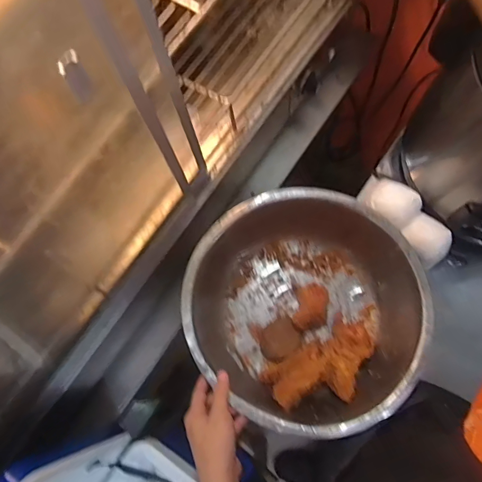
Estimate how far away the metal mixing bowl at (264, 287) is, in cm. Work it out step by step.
Edge pixels: (180, 314), (434, 314)
Actual size ≈ 42.9 cm
Size in pixels = 434 - 180 = 254 px
Focal length ≈ 390 px
Depth = focal length × actual size / size in pixels = 390 × 42.9 / 254 = 65.9 cm
